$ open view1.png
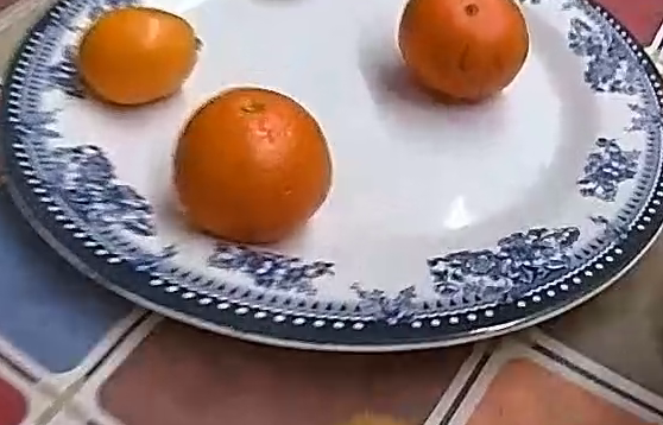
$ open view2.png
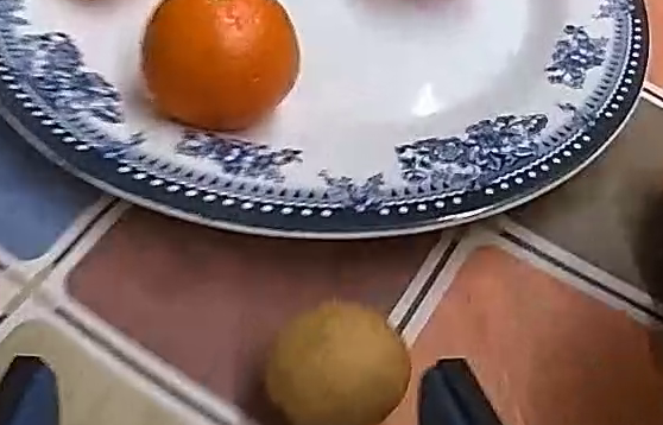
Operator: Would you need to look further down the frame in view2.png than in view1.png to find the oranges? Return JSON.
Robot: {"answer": "no"}
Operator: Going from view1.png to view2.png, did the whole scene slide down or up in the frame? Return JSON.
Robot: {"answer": "up"}
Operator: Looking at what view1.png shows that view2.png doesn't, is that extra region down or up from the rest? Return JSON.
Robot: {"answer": "up"}
